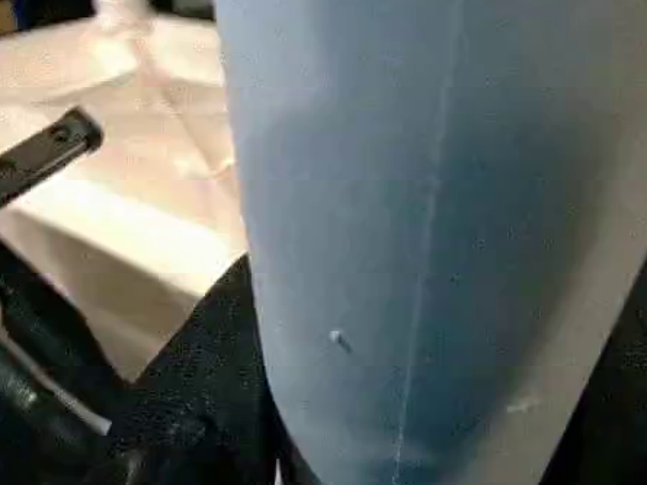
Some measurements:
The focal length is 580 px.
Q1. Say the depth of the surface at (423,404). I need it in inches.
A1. 2.4in from the camera.

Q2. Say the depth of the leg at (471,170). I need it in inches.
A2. 1.8in from the camera.

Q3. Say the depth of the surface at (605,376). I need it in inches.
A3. 2.7in from the camera.

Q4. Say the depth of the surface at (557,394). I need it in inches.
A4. 2.5in from the camera.

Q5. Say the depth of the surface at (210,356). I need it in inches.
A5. 2.9in from the camera.

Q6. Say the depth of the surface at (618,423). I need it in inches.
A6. 2.6in from the camera.

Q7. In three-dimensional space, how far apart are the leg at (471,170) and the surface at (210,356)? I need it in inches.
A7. My estimate is 1.7in.

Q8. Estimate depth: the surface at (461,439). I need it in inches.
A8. About 2.5in.

